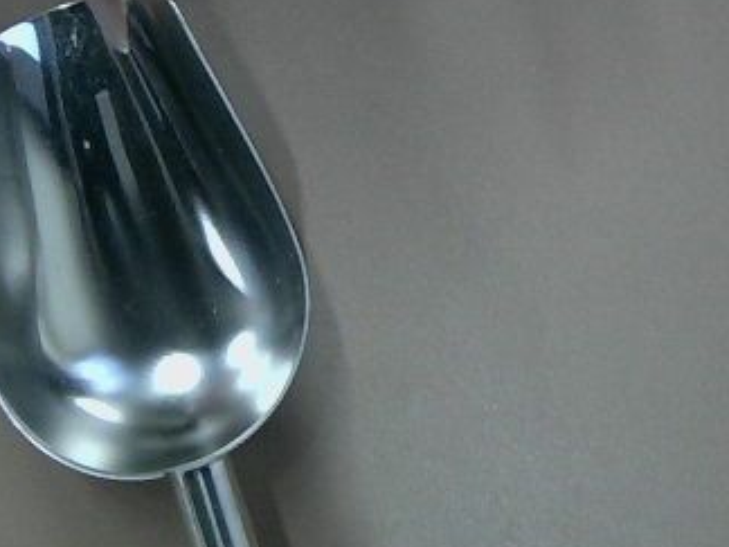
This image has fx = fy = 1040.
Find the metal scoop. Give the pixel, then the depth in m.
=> column 131, row 248, 0.32 m
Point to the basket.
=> no basket in view
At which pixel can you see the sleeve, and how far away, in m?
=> can't see any sleeve
